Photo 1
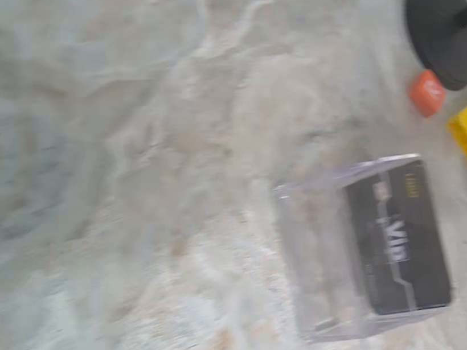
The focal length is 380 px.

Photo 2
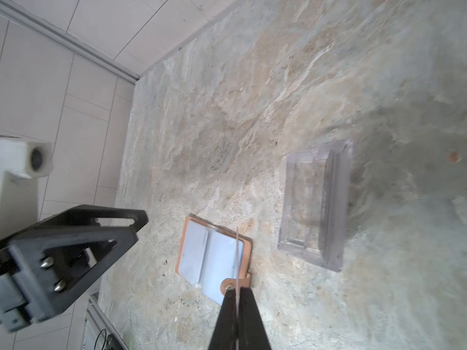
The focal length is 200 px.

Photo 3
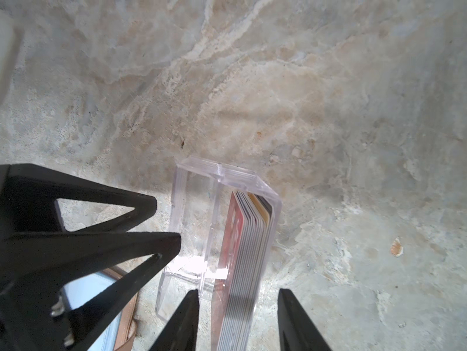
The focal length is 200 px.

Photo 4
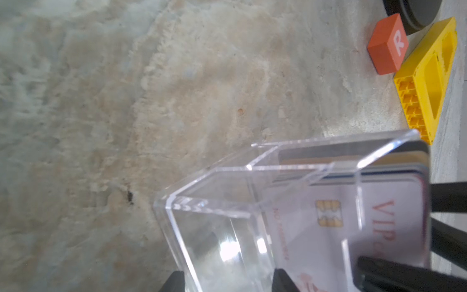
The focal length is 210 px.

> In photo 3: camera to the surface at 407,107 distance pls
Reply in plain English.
13 cm, roughly.
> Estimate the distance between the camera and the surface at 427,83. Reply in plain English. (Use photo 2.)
About 19 cm from the camera.
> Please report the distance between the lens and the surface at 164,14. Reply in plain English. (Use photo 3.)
Somewhere near 17 cm.
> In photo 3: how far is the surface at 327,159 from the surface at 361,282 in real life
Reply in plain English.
It's about 9 cm.
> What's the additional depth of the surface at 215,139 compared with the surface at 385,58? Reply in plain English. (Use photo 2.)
That's about 17 cm.
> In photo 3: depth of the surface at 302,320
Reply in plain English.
I'd estimate 7 cm.
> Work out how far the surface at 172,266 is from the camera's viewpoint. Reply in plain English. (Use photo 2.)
About 40 cm from the camera.
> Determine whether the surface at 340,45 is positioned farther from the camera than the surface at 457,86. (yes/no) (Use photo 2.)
yes
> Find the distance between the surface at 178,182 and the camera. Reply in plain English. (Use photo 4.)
Roughly 10 cm.
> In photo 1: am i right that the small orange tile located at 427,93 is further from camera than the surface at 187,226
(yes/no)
yes
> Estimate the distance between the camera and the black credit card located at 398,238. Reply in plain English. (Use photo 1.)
Approximately 23 cm.
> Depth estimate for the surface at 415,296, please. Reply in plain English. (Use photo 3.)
Estimated at 13 cm.
